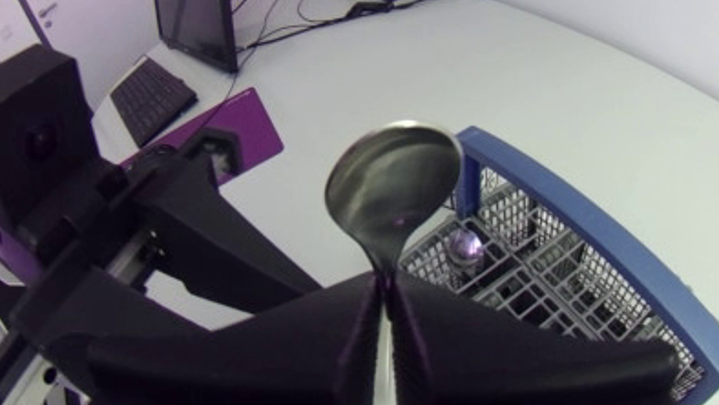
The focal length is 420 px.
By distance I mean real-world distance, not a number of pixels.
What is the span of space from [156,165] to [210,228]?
1.80 inches

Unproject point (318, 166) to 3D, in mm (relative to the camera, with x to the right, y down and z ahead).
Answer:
(-58, -50, 584)

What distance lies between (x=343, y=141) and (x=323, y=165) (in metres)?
0.050

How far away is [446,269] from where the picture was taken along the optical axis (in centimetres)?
29.5

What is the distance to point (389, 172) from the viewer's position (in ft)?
0.316

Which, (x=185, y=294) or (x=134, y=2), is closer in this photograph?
(x=185, y=294)

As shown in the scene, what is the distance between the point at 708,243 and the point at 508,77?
39.5cm

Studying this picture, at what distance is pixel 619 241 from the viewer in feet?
0.523

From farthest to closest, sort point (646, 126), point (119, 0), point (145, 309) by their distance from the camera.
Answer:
point (119, 0)
point (646, 126)
point (145, 309)

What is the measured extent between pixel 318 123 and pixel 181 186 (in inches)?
21.09

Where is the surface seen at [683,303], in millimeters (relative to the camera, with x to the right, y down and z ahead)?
(134, 46, 131)

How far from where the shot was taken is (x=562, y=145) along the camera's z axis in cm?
48.4

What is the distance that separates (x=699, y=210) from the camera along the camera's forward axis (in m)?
0.359

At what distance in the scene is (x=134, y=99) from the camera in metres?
0.928

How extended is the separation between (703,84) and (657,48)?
100 millimetres

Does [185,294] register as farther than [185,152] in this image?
Yes

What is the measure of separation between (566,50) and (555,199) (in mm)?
562

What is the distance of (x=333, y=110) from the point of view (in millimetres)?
665

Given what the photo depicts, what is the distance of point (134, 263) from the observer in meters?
0.137

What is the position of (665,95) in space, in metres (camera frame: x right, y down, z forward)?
(0.452, -0.152, 0.480)

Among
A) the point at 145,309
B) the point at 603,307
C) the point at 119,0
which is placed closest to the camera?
the point at 145,309

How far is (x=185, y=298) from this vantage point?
1.616 ft

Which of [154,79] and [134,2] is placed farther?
[134,2]
